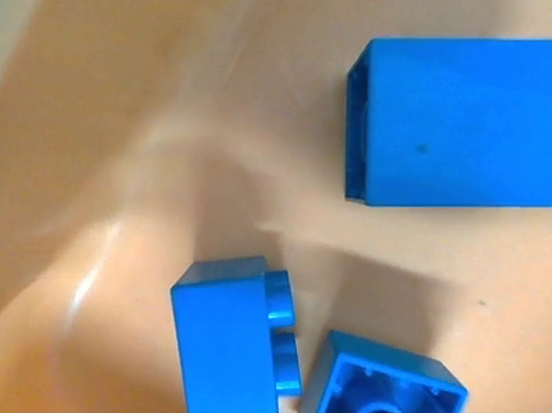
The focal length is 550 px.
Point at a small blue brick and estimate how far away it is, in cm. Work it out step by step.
Pixel: (456, 121)
Endpoints: (464, 39), (464, 205)
Apparent size = 205 − 39 = 166 px
Physical size ≈ 3.1 cm
Depth = focal length × physical size / apparent size = 550 × 3.1 / 166 = 10.3 cm
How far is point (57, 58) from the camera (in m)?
0.083
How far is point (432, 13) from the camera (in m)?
0.131
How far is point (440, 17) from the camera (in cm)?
13.1
